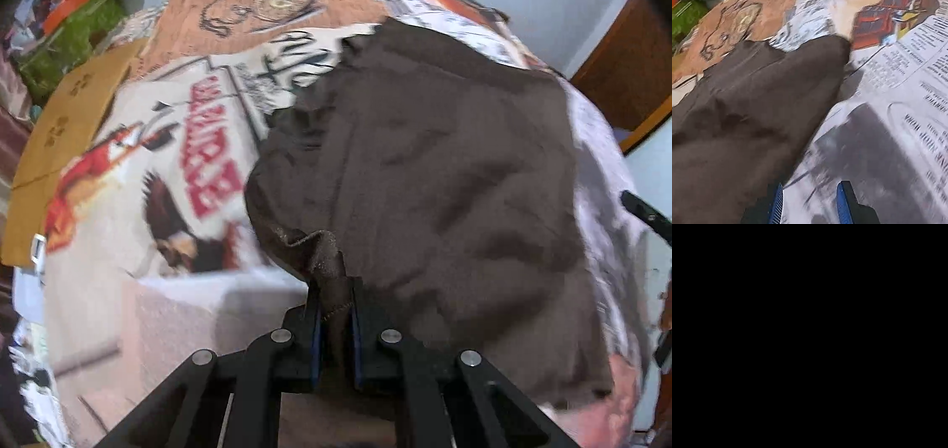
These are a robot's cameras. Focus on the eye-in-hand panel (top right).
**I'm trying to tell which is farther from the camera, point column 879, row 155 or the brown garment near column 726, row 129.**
brown garment near column 726, row 129

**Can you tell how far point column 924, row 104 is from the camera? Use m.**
0.160

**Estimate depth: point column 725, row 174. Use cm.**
17.5

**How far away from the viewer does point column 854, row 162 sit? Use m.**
0.160

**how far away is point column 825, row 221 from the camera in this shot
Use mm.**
149

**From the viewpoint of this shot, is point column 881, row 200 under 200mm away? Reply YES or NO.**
YES

